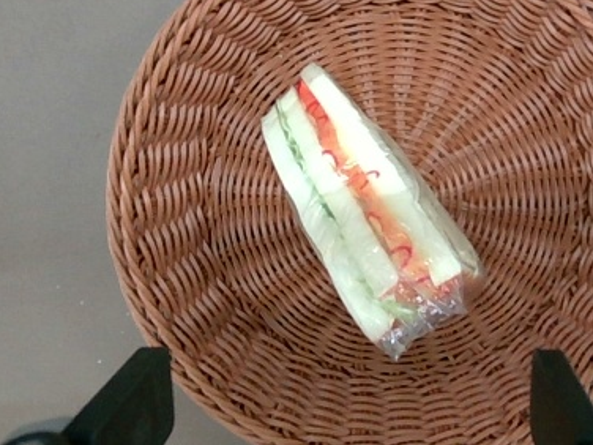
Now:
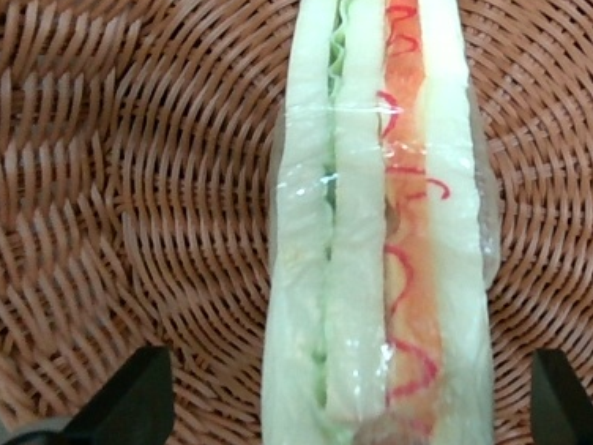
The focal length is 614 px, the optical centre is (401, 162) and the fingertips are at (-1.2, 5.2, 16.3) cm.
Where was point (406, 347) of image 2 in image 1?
[395, 250]
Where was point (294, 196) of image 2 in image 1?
[312, 224]
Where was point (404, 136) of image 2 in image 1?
[344, 163]
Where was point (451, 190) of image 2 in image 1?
[379, 170]
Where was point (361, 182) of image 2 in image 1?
[339, 197]
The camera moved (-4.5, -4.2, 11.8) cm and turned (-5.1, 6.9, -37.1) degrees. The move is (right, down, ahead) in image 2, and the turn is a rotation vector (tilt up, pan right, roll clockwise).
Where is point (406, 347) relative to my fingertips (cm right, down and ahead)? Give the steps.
Match in image 1: (395, 250)
Lens distortion: small
With the camera's turn undone = (395, 250) rotated by (5.1, -6.9, 37.1) degrees = (291, 154)
Parallax in y = 154 - 347 = -193 px
Pixels from centre = 154 - 162 = -8 px
Depth = (focal length · move down - pixels from centre · move ahead) / parallax = (614 · (-4.2) - (-8) · 11.8) / (-193) = (-2578.8 - (-94.4)) / (-193) = -2484.4 / (-193) = 12.9 cm
Right of the camera = (x - centre x) · depth / focal length = (406 - 401) · 12.9 / 614 = 0.1 cm
Down from the camera = (y - centre y) · depth / focal length = (347 - 162) · 12.9 / 614 = 3.9 cm
From the fingertips = (right, down, depth) - fingertips = (0.1, 3.9, 12.9) - (-1.2, 5.2, 16.3) = (1.3, -1.3, -3.4) cm
If I closed now, would that point be between the fingertips? no
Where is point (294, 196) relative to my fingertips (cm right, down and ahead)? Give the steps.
Match in image 1: (312, 224)
Lens distortion: small
With the camera's turn undone = (312, 224) rotated by (5.1, -6.9, 37.1) degrees = (237, 82)
Parallax in y = 82 - 196 = -114 px
Pixels from centre = 82 - 162 = -80 px
Depth = (focal length · move down - pixels from centre · move ahead) / parallax = (614 · (-4.2) - (-80) · 11.8) / (-114) = (-2578.8 - (-944)) / (-114) = -1634.8 / (-114) = 14.3 cm
Right of the camera = (x - centre x) · depth / focal length = (294 - 401) · 14.3 / 614 = -2.5 cm
Down from the camera = (y - centre y) · depth / focal length = (196 - 162) · 14.3 / 614 = 0.8 cm
From the fingertips = (right, down, depth) - fingertips = (-2.5, 0.8, 14.3) - (-1.2, 5.2, 16.3) = (-1.3, -4.4, -2.0) cm
If I closed now, would that point be between the fingertips? no
